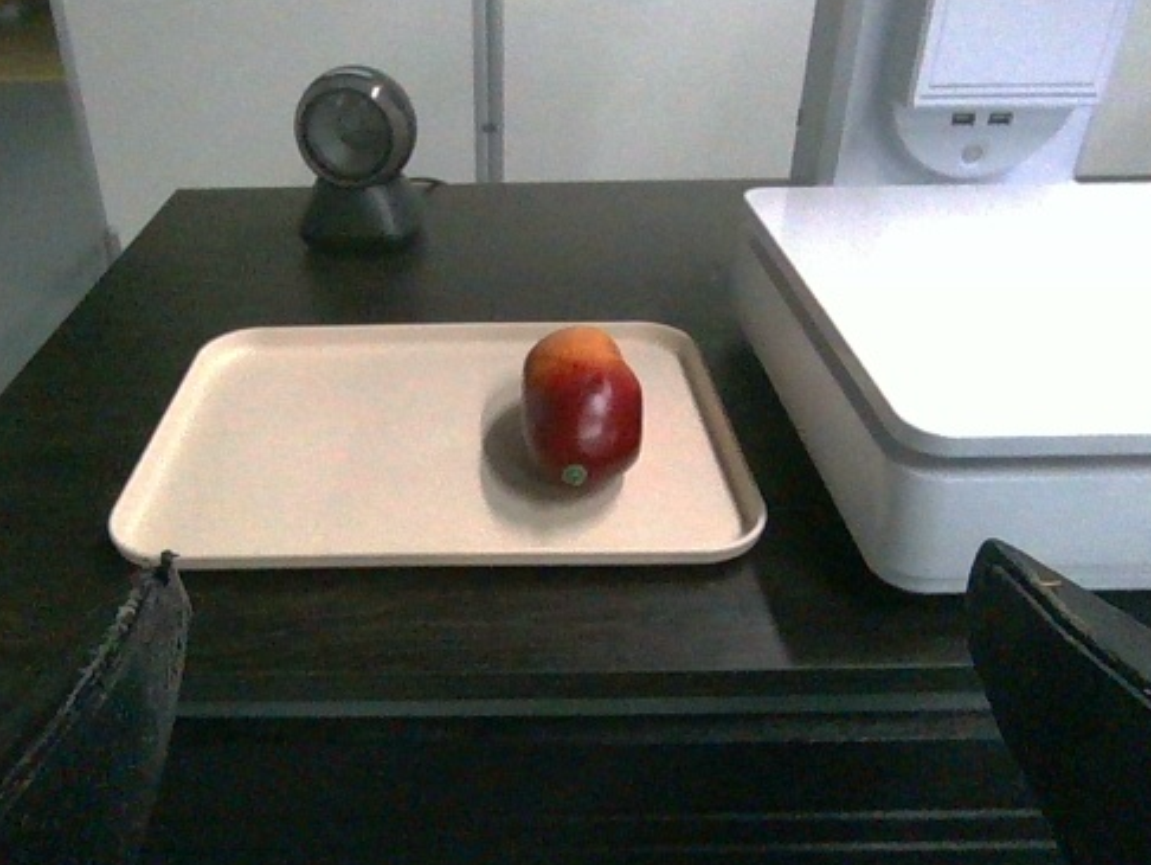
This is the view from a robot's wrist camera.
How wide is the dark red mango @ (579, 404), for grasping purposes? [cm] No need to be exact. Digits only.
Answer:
6
